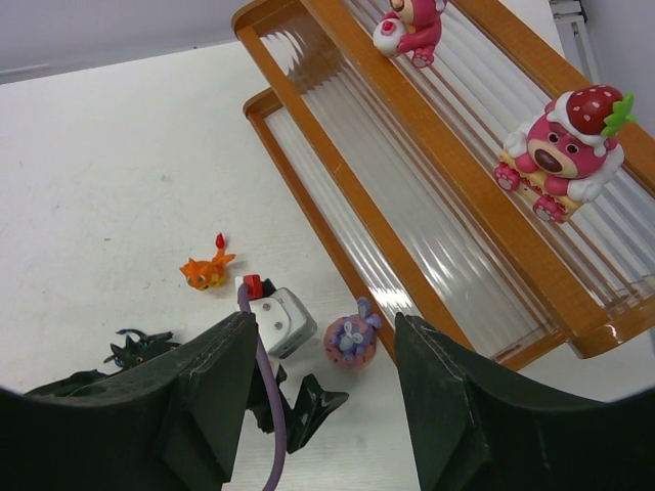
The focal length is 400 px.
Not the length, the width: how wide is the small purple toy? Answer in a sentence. The width of the small purple toy is 3 inches.
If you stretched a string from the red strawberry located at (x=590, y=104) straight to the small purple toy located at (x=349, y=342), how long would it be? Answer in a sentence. The vector from the red strawberry located at (x=590, y=104) to the small purple toy located at (x=349, y=342) has a length of 14 inches.
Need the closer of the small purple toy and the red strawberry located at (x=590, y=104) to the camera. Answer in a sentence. In this photo, of the small purple toy and the red strawberry located at (x=590, y=104), the one closer to the camera is the red strawberry.
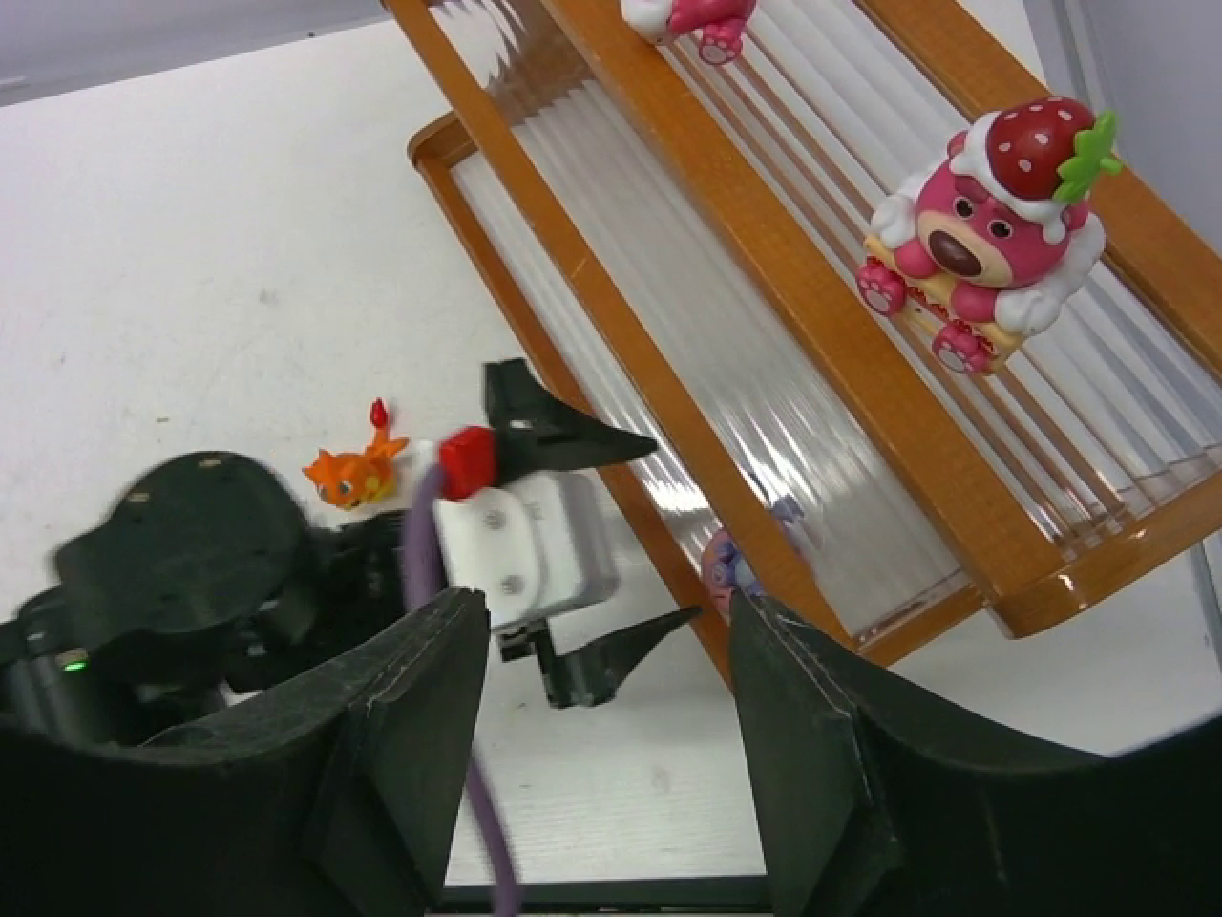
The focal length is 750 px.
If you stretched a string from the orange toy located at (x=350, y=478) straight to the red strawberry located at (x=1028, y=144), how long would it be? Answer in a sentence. The vector from the orange toy located at (x=350, y=478) to the red strawberry located at (x=1028, y=144) has a length of 18 inches.
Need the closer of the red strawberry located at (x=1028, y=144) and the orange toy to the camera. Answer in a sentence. In this photo, of the red strawberry located at (x=1028, y=144) and the orange toy, the one closer to the camera is the red strawberry.
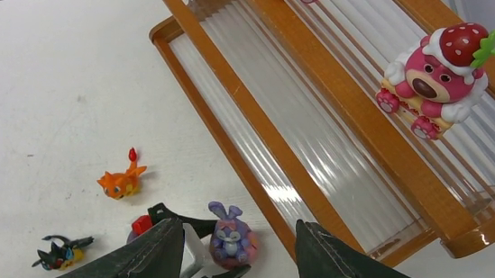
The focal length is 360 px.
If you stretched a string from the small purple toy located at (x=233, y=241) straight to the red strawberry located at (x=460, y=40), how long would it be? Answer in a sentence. The vector from the small purple toy located at (x=233, y=241) to the red strawberry located at (x=460, y=40) has a length of 13 inches.
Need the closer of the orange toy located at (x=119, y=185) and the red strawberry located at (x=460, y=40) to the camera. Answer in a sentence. In this photo, of the orange toy located at (x=119, y=185) and the red strawberry located at (x=460, y=40), the one closer to the camera is the red strawberry.
